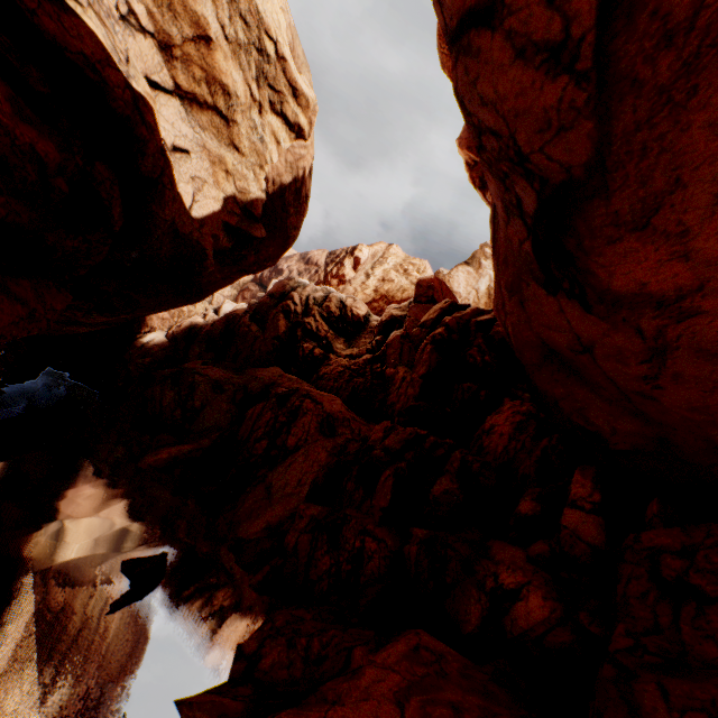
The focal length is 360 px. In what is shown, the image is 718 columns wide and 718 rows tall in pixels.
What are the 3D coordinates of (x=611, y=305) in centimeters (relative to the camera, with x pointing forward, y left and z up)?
(671, -473, 100)

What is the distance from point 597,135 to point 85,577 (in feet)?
54.3

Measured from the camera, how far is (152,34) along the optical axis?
40.4 ft

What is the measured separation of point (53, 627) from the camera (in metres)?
9.26

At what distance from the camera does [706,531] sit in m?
6.82

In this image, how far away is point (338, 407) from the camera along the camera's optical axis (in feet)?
72.6

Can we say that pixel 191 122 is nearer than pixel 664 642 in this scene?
No

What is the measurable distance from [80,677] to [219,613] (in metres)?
3.99

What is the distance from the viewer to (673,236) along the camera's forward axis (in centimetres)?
493

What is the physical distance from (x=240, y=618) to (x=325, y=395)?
12899 millimetres

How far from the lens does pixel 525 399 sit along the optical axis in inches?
856

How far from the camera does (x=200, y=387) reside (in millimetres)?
27875

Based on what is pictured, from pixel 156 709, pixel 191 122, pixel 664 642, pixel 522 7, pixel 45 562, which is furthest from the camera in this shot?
pixel 191 122

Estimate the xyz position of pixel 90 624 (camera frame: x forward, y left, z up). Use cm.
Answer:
(970, 726, -717)

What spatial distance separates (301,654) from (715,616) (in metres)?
8.83

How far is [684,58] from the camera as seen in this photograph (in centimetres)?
360

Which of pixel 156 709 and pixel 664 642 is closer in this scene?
pixel 664 642

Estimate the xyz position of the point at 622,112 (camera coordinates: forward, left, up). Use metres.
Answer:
(4.16, -3.05, 2.85)

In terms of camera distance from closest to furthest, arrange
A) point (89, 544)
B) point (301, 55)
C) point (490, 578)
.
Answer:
point (490, 578) < point (89, 544) < point (301, 55)

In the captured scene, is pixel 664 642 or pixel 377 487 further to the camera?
pixel 377 487

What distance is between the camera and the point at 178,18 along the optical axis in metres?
12.7

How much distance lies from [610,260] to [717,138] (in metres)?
2.14

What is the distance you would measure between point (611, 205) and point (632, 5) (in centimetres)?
214
